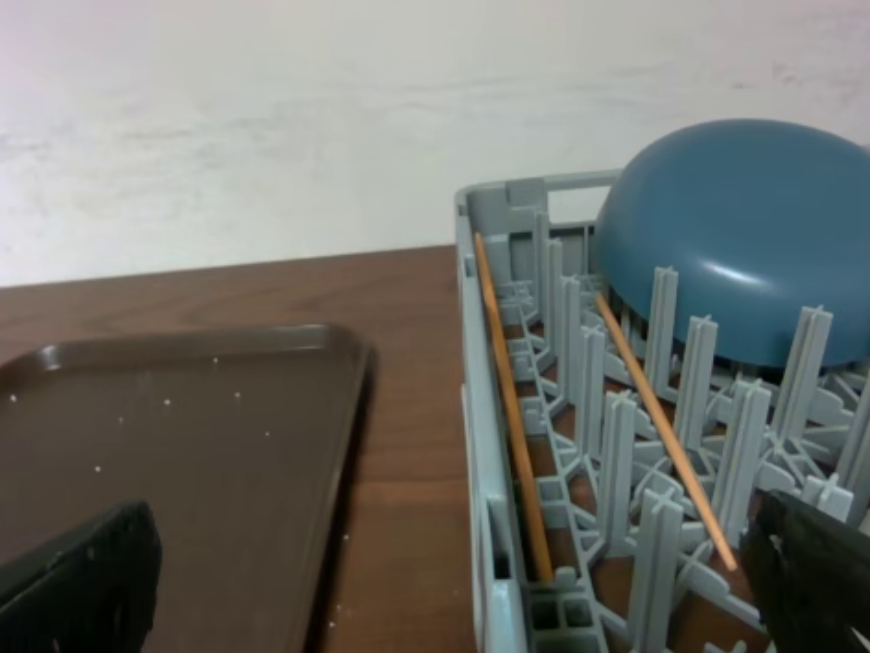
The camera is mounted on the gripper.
the blue bowl located at [752, 203] left/right of gripper: Right.
the blue bowl located at [752, 203] depth along approach from fingertips: 27.7 cm.
